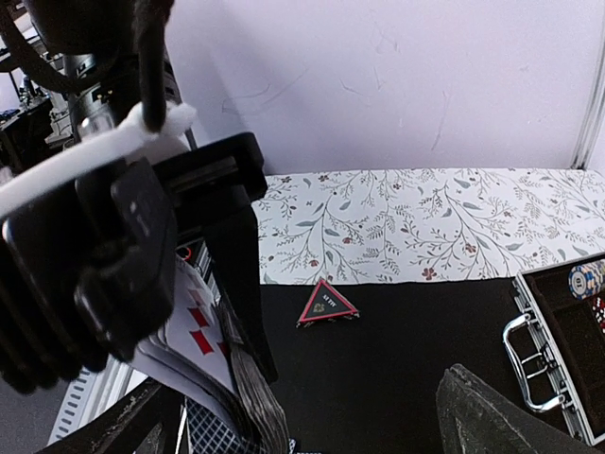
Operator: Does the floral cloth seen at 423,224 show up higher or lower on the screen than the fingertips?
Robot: The floral cloth seen at 423,224 is higher in the image.
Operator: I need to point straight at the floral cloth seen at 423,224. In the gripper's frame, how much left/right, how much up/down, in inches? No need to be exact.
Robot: You'd move 6 in to the right and 4 in down.
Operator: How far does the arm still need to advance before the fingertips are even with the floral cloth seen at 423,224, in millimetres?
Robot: Approximately 323 mm.
